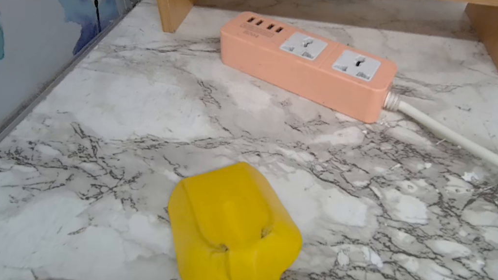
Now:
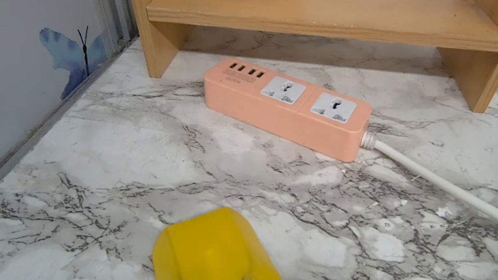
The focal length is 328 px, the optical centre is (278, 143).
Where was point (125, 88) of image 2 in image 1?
[138, 42]
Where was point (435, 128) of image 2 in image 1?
[462, 93]
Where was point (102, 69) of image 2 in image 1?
[114, 23]
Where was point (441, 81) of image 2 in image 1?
[469, 44]
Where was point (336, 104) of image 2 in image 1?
[359, 62]
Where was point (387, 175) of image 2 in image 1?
[410, 137]
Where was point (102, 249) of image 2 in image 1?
[117, 199]
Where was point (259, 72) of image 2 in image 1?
[278, 27]
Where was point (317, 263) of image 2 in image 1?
[336, 222]
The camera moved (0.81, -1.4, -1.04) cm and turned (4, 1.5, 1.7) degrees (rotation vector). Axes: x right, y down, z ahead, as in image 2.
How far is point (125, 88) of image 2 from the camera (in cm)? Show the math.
Same point in image 1: (138, 42)
Lens distortion: small, but non-square pixels can throw off triangulation
Depth ≈ 34.3 cm
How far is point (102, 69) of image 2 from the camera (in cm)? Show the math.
Same point in image 1: (114, 23)
Lens distortion: small, but non-square pixels can throw off triangulation
Depth ≈ 45.3 cm
